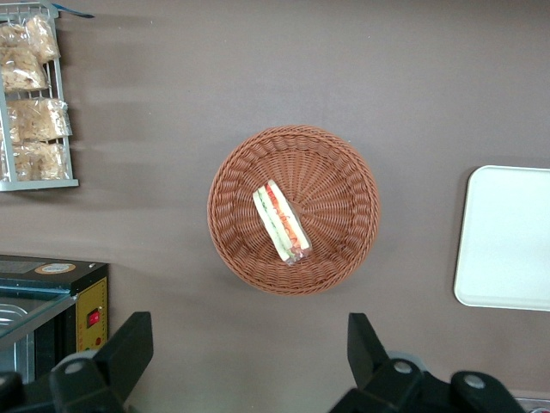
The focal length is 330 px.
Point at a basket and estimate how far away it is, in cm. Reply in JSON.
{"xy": [344, 180], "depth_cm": 59.9}
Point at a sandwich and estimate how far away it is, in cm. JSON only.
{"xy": [282, 222], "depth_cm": 52.9}
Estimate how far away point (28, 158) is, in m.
0.572
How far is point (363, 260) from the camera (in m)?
0.573
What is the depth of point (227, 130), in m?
0.609
